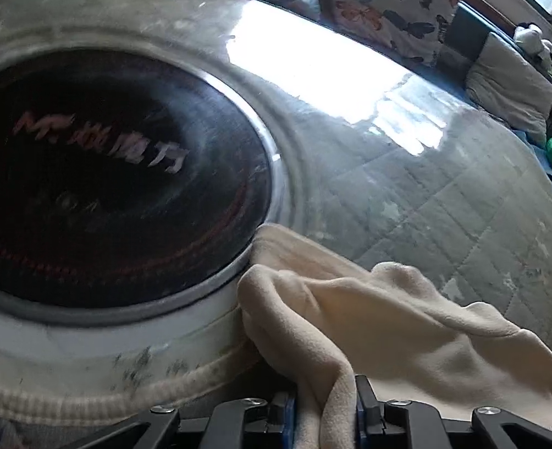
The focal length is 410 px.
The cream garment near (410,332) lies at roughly 194mm from the camera.
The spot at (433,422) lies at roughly 86mm from the camera.
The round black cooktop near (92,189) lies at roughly 206mm from the camera.
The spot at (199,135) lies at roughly 269mm from the camera.
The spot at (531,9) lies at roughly 2296mm from the camera.
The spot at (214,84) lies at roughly 315mm from the camera.
